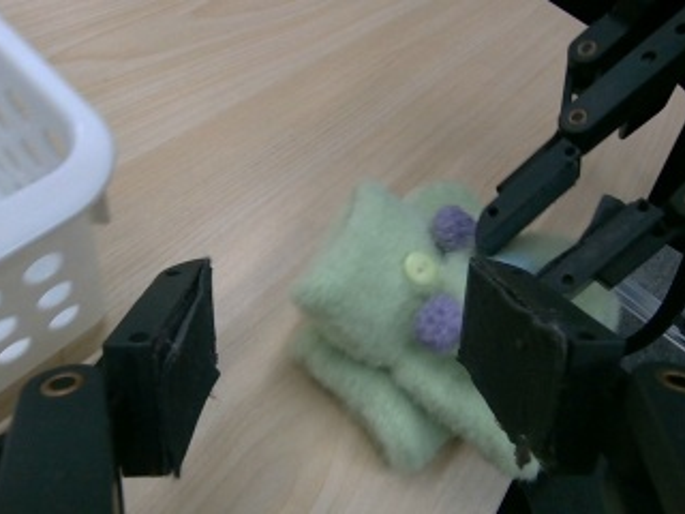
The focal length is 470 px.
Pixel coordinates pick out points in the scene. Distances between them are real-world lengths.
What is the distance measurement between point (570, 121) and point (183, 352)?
134mm

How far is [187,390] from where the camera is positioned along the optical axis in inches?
3.07

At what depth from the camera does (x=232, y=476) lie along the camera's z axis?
139 millimetres

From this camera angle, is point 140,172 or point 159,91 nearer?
point 140,172

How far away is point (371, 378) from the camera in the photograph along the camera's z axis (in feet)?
0.51

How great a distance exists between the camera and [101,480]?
4.8cm

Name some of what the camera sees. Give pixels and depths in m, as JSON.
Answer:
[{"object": "small yellow button", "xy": [420, 266], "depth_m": 0.149}]

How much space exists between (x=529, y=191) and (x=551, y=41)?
0.27 meters

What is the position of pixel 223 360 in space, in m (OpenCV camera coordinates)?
(-0.041, 0.036, 0.156)

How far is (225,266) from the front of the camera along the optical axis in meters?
0.17

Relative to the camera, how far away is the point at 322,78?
9.96 inches

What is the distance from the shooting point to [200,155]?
0.20 m

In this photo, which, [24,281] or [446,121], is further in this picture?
[446,121]

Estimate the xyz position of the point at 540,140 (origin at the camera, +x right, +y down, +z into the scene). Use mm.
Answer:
(116, -69, 283)

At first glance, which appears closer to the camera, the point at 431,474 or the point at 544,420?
the point at 544,420

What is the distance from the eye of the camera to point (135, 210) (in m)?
0.17

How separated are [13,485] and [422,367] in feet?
0.38

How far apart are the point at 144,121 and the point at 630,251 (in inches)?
7.42
